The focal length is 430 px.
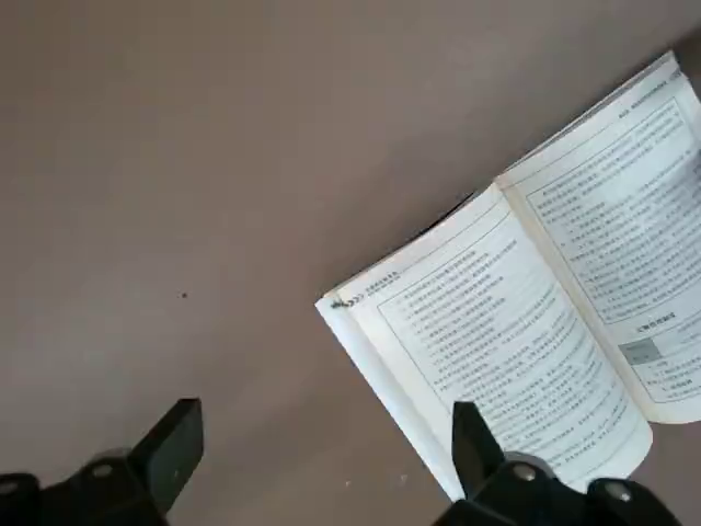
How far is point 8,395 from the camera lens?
31.1 cm

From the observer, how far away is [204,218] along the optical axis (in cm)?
31.0

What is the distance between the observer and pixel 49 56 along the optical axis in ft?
0.961

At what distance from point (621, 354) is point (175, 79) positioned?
391 mm

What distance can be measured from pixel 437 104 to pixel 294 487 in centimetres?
31.5

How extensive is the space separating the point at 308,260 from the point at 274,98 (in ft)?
0.395

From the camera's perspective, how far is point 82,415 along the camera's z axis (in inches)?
12.45

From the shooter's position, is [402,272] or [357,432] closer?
[402,272]

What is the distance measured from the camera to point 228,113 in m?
0.305

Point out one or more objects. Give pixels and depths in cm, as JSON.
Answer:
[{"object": "book", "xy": [525, 329], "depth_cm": 29.9}]

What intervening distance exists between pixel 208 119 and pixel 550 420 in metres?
0.330

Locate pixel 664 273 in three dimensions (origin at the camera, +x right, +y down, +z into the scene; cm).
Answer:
(23.0, 0.3, 31.1)

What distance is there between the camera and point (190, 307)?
315 millimetres

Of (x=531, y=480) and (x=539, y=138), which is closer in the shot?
(x=531, y=480)

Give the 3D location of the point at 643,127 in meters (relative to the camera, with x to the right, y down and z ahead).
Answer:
(0.217, -0.106, 0.314)

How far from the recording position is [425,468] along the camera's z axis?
34.2 centimetres

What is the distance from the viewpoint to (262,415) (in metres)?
0.327

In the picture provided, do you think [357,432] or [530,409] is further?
[357,432]
